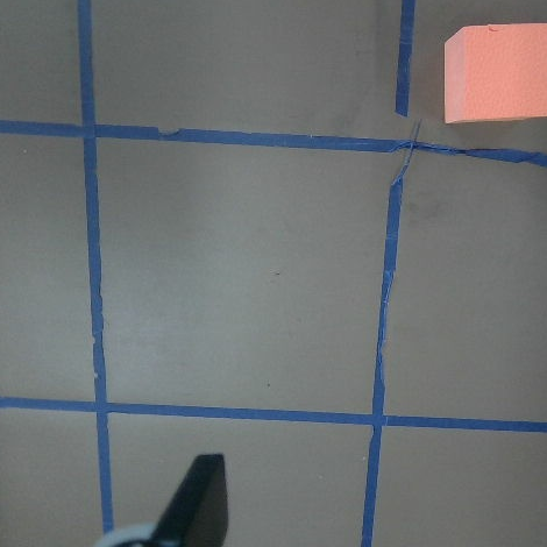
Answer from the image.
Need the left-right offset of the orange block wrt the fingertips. 0.086 meters right
